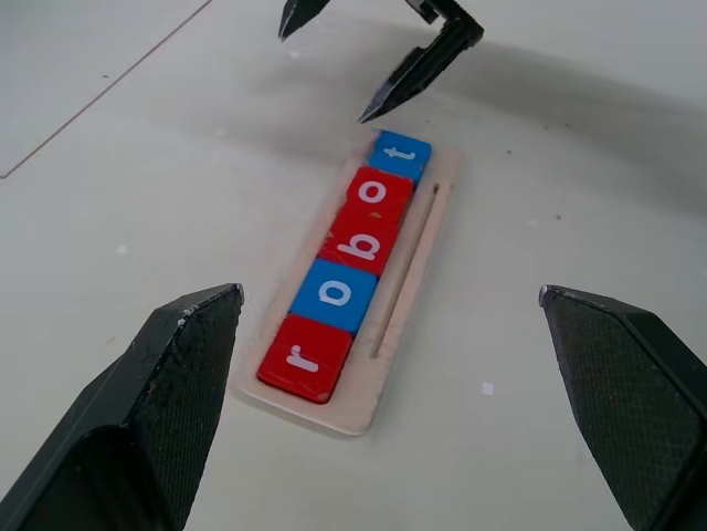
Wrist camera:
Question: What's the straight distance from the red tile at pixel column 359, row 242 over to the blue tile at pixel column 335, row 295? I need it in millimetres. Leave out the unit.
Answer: 31

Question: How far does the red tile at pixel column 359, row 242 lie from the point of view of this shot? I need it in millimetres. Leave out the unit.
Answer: 210

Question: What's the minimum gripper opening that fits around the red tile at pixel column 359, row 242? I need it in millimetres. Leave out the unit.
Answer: 31

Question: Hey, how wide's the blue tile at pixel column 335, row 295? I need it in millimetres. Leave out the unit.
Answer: 32

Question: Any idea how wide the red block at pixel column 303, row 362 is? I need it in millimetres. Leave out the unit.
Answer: 31

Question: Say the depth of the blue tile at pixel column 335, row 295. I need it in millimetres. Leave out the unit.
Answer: 195

